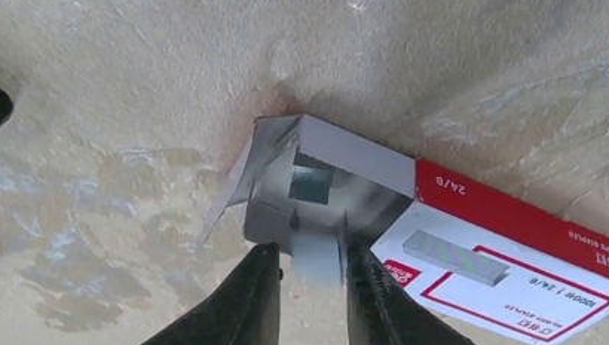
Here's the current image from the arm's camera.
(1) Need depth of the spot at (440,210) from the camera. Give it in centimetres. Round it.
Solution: 15 centimetres
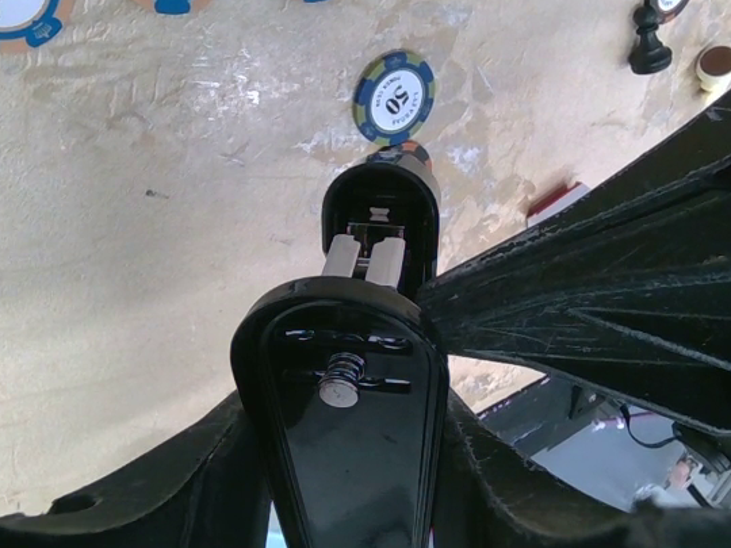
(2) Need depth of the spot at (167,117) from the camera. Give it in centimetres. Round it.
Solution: 20 centimetres
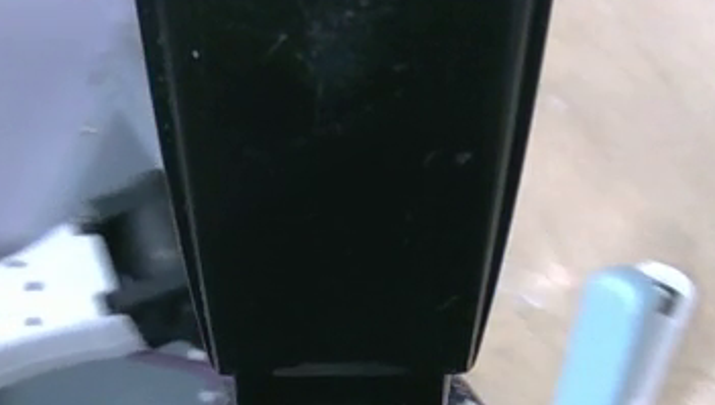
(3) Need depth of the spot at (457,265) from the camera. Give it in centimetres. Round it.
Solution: 7 centimetres
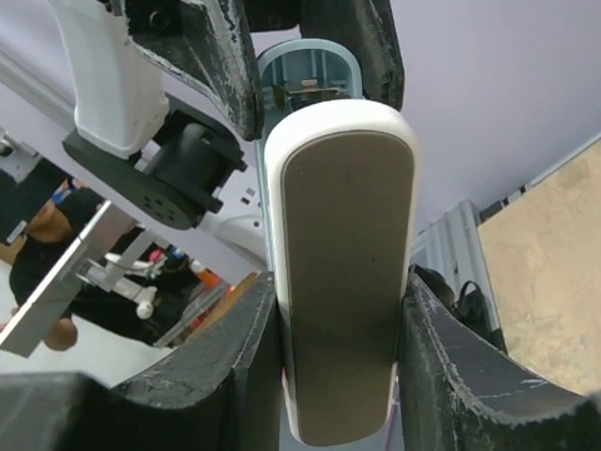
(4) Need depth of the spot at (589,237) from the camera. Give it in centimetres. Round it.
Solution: 57 centimetres
